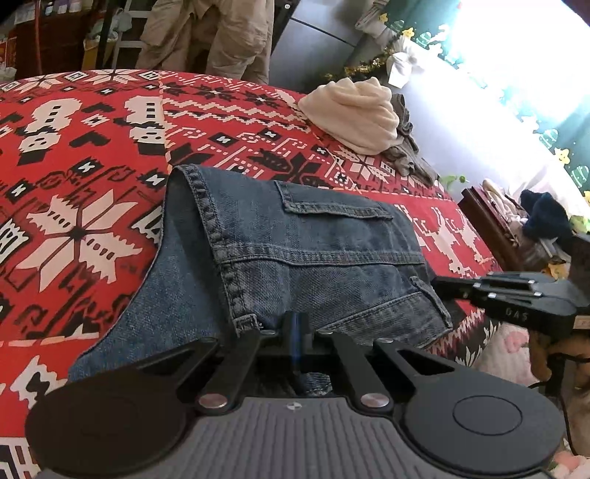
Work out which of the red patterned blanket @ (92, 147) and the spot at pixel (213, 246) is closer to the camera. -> the spot at pixel (213, 246)
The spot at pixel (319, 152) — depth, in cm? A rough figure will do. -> 36 cm
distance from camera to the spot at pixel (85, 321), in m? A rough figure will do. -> 0.12 m
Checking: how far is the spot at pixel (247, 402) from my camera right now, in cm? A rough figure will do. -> 6 cm
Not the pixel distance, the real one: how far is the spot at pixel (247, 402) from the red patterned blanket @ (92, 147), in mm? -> 265 mm
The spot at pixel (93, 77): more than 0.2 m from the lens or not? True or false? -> true
